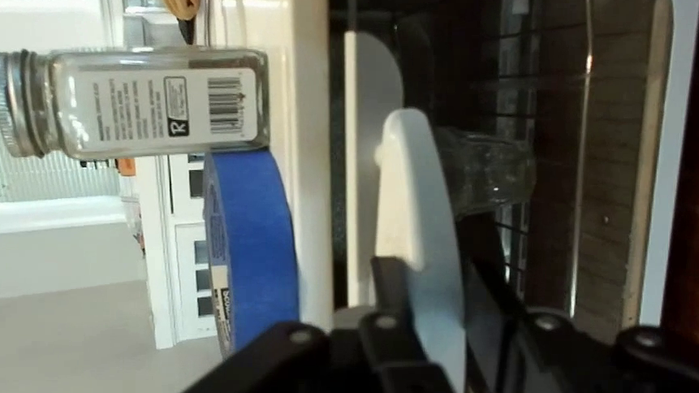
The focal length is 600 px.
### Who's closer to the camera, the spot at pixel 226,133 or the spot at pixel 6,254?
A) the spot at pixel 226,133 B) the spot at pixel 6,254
A

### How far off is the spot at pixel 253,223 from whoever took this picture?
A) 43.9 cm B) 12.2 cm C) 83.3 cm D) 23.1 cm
D

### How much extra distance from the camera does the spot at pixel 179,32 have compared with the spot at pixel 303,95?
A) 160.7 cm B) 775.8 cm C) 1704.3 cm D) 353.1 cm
A

